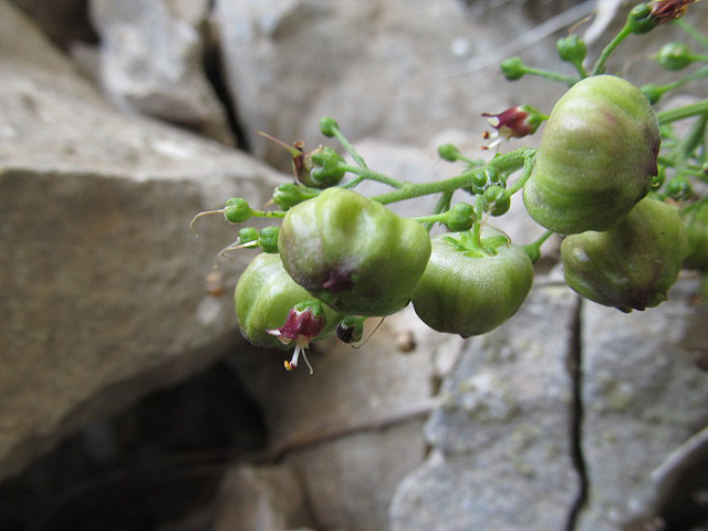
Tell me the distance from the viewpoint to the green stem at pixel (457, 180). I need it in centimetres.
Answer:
about 9.5 cm
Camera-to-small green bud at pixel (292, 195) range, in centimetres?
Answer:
about 9.3 cm
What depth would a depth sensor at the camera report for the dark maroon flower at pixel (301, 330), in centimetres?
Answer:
about 8.8 cm
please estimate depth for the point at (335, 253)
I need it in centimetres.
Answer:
about 8.2 cm
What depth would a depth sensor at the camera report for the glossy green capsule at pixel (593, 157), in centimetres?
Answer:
about 8.3 cm
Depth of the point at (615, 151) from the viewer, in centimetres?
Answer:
about 8.3 cm
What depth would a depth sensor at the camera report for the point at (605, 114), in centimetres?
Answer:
about 8.3 cm
